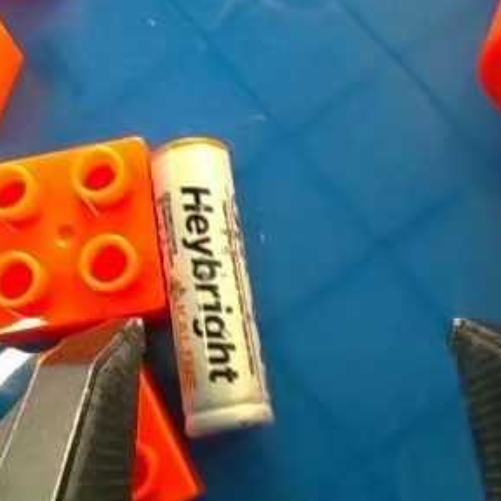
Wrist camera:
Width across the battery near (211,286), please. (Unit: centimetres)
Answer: About 1.4 cm, judging by the image.
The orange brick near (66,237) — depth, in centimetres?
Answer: Somewhere near 12.4 cm.
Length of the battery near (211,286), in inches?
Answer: About 2.1 in, I think.
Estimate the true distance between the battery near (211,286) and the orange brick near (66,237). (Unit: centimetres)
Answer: 2.7 cm or so.
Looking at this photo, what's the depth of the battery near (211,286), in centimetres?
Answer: About 12.2 cm from the camera.
